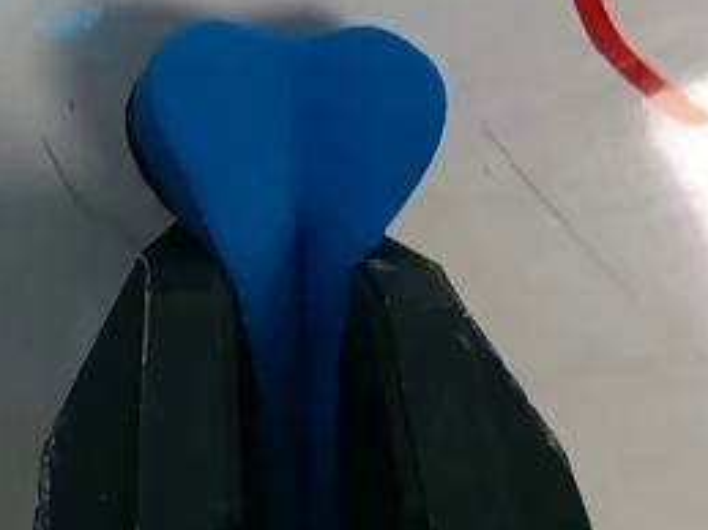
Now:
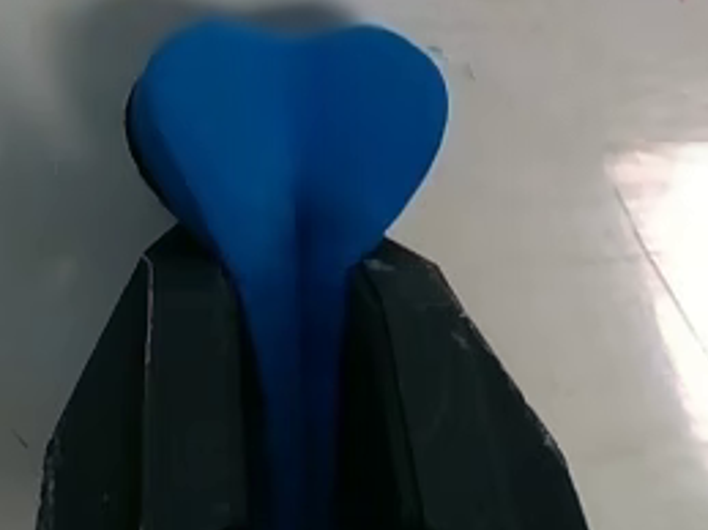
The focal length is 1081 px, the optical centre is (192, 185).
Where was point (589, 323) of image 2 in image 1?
[486, 263]
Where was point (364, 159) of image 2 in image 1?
moved
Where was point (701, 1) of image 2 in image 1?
out of view
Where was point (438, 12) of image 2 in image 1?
out of view
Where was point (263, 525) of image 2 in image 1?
on the gripper
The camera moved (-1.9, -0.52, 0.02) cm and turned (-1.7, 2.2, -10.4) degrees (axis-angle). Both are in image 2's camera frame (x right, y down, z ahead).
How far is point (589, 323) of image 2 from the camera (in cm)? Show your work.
Match in image 1: (486, 263)
Lens distortion: small
With the camera's turn undone = (486, 263) rotated by (1.7, -2.2, 10.4) degrees = (426, 278)
Shift in x = 426 - 589 = -163 px
Pixels from centre = 426 - 192 = 234 px
Depth = (focal length · move right - pixels from centre · move ahead) / shift = (1081 · (-1.9) - 234 · 0.02) / (-163) = (-2053.9 - 4.68) / (-163) = -2058.58 / (-163) = 12.6 cm
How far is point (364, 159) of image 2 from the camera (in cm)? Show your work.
Match in image 1: it moved, so can't triangulate
Depth ≈ 10.8 cm
